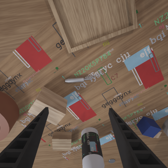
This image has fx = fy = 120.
**Is the coin at (111, 160) right of the gripper or left of it?**
right

**Is the block at (52, 104) right of the gripper or left of it?**
left

**Is the bottle at (91, 149) right of the gripper or left of it?**
right

